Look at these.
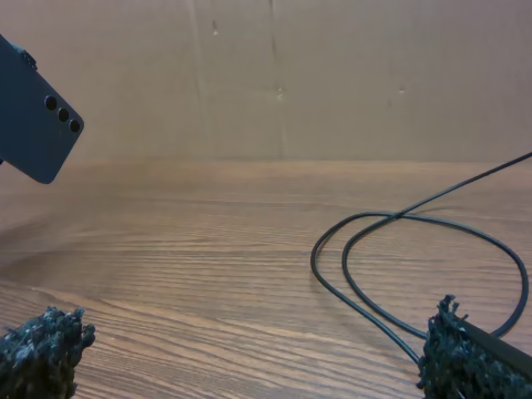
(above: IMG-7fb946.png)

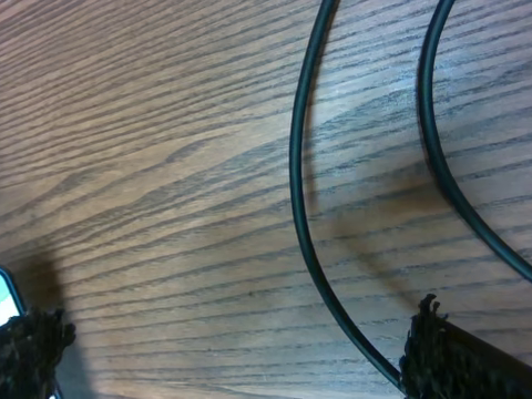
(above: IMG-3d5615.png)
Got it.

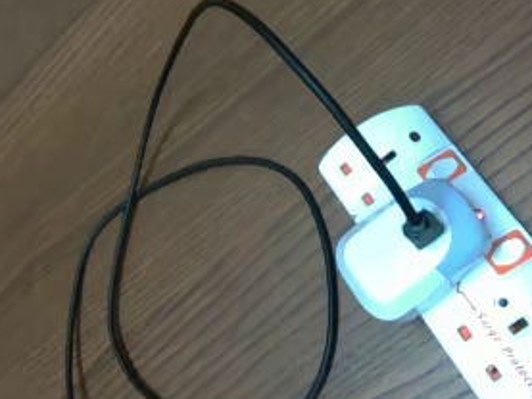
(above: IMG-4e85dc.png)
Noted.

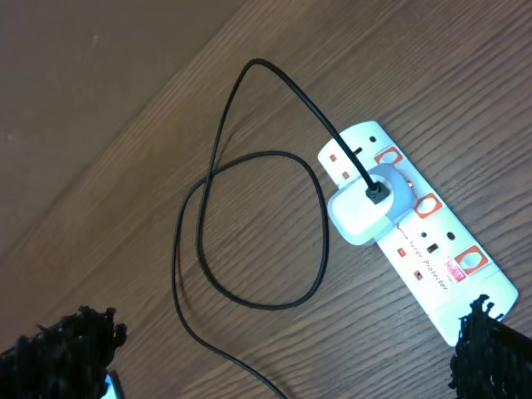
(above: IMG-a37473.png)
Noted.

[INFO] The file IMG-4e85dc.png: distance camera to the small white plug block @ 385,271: 29.1 cm
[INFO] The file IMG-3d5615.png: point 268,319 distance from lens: 16.5 cm
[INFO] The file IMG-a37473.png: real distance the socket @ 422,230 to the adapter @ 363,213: 5.2 cm
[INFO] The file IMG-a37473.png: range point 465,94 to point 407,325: 21.2 cm
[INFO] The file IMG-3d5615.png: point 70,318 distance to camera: 20.3 cm
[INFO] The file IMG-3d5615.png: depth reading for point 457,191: 13.3 cm
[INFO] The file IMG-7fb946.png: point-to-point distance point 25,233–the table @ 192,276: 31.0 cm
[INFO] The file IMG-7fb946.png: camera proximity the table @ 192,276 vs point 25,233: the table @ 192,276
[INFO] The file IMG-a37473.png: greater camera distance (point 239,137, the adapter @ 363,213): point 239,137
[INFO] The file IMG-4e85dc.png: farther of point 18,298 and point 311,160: point 18,298
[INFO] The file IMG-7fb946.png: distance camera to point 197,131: 68.1 cm
